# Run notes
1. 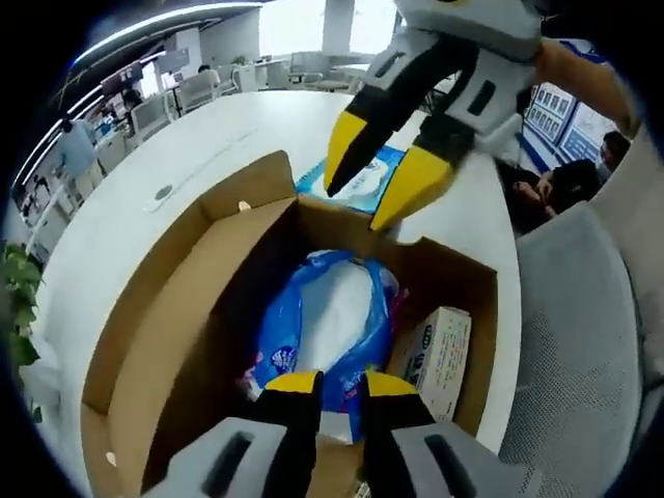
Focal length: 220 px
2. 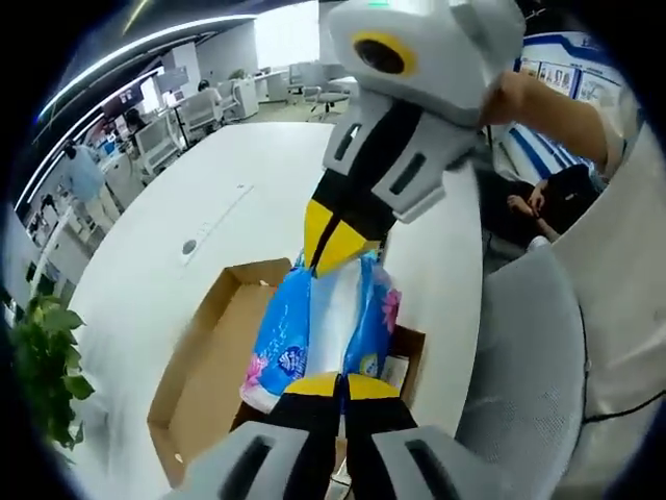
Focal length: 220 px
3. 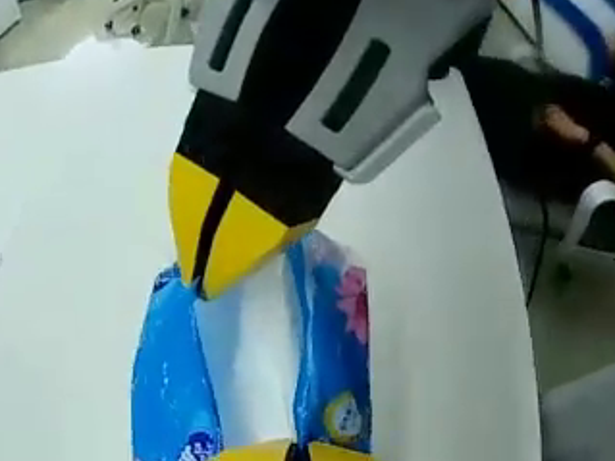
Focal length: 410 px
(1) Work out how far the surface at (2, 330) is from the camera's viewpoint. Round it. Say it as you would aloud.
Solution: thirty-two centimetres
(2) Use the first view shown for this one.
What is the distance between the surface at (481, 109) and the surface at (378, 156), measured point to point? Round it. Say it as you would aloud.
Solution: twenty-two centimetres
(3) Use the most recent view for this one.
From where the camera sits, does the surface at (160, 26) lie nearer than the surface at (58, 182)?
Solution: no
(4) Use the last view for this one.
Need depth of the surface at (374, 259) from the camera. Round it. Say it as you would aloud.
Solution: thirty-eight centimetres
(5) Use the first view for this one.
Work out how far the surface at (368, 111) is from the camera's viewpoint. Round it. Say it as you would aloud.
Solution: nine centimetres
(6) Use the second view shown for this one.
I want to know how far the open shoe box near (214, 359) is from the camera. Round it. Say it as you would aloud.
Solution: twenty-five centimetres
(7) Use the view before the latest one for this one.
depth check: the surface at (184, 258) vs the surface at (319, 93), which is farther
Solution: the surface at (319, 93)
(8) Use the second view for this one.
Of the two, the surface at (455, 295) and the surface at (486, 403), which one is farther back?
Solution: the surface at (455, 295)
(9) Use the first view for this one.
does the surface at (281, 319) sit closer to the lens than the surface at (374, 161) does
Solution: yes
